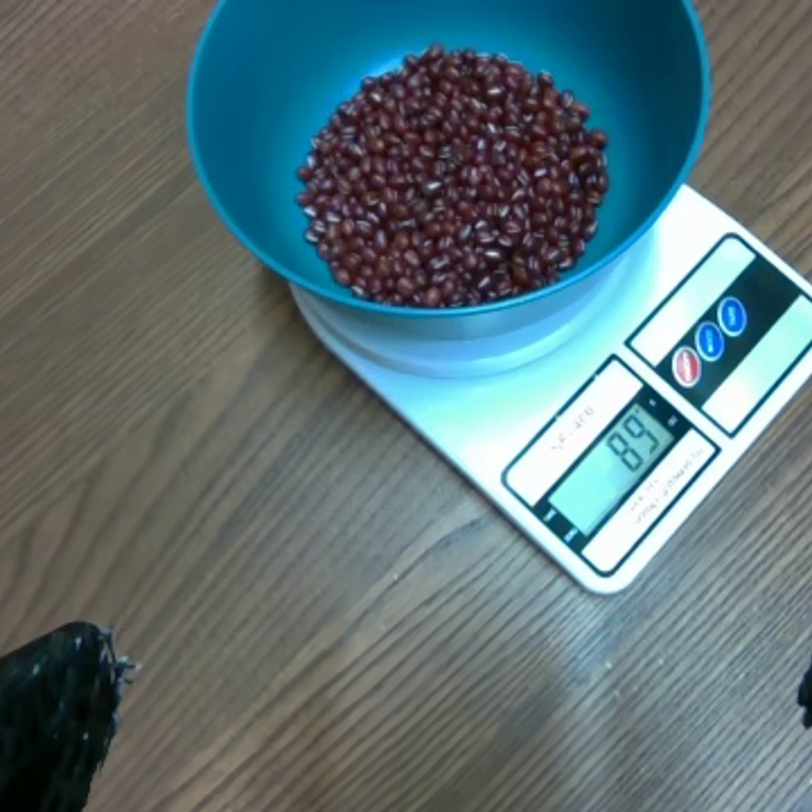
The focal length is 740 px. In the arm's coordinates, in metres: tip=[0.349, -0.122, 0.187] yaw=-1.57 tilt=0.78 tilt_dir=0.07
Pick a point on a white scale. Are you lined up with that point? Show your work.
White scale: pixel (596, 409)
Where the gripper would land if it went straight down: (506, 655)
Gap right in the image: about 0.035 m
Gap up in the image: about 0.090 m
Image right, in the arm's axes = (cos(yaw), sin(yaw)) = (cos(-1.57), sin(-1.57)) = (0.001, -1.000)
Image up, in the arm's axes = (-sin(yaw), cos(yaw)) = (1.000, 0.001)
Move = gap right * image right + gap up * image up = 0.035 * (0.001, -1.000) + 0.090 * (1.000, 0.001) = (0.090, -0.035) m
New position = tip + move = (0.349, -0.122) + (0.090, -0.035) = (0.439, -0.157) m
Length of the move = sqrt(0.090^2 + (-0.035)^2) = 0.097 m
Lined up (within 0.02 m)? 0.097 >= 0.02, so no
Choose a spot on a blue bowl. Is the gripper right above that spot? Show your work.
Blue bowl: pixel (285, 57)
Where the gripper would land if it went straight down: (506, 655)
Gap right in the image: about -0.080 m
Gap up in the image: about 0.214 m
Image right, in the arm's axes = (cos(yaw), sin(yaw)) = (cos(-1.57), sin(-1.57)) = (0.001, -1.000)
Image up, in the arm's axes = (-sin(yaw), cos(yaw)) = (1.000, 0.001)
Move = gap right * image right + gap up * image up = -0.080 * (0.001, -1.000) + 0.214 * (1.000, 0.001) = (0.214, 0.080) m
New position = tip + move = (0.349, -0.122) + (0.214, 0.080) = (0.563, -0.042) m
Length of the move = sqrt(0.214^2 + 0.080^2) = 0.228 m
Lined up (within 0.02 m)? 0.228 >= 0.02, so no
